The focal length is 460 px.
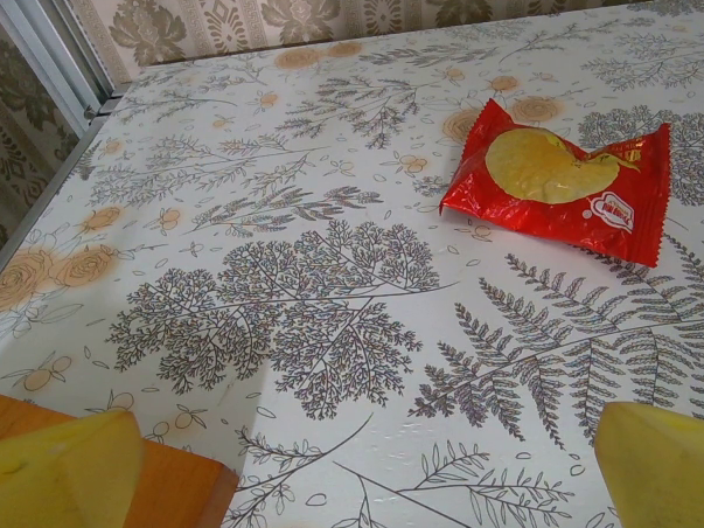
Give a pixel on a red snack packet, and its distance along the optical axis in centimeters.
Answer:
(560, 181), 20.2 centimeters

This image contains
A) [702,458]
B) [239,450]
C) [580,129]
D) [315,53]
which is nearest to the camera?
[702,458]

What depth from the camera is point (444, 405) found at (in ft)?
0.557

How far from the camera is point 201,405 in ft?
0.605

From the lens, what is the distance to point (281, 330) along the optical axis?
8.01 inches

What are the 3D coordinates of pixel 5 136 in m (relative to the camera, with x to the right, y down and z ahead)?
(-0.277, -0.102, 0.364)

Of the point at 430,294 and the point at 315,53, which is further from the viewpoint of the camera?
the point at 315,53

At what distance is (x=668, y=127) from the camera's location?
0.701 feet

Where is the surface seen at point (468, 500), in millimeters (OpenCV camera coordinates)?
(38, 77, 147)

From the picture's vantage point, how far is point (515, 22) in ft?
1.238

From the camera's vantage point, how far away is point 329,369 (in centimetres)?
18.7

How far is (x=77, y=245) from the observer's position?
0.864ft

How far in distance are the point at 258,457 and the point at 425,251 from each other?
118 millimetres

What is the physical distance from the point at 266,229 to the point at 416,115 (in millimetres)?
133

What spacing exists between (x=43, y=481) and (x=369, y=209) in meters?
0.196

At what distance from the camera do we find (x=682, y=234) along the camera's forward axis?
0.676 feet

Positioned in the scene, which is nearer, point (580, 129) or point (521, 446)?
point (521, 446)

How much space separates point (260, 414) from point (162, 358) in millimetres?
57
